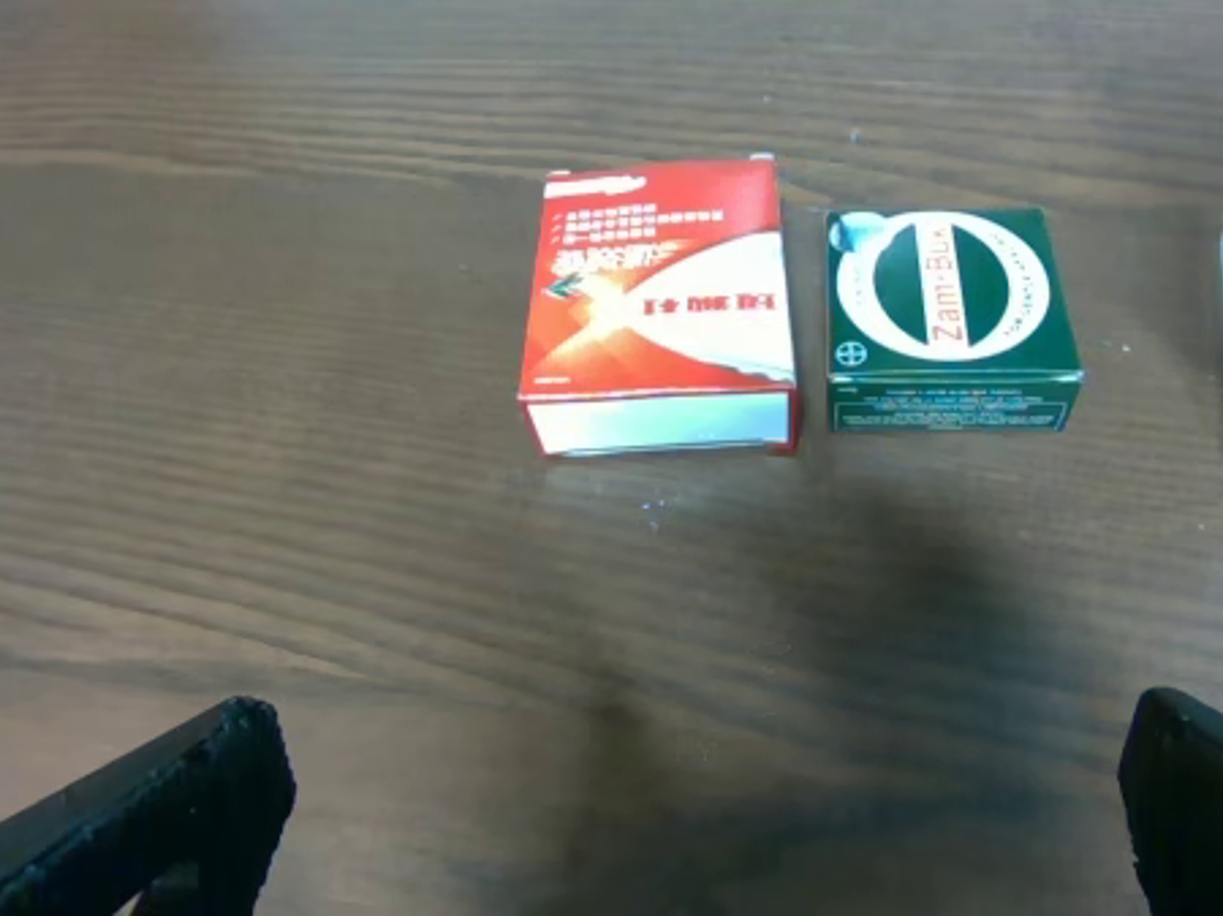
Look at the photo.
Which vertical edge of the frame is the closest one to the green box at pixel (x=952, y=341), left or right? right
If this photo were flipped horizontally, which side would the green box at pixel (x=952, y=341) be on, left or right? left
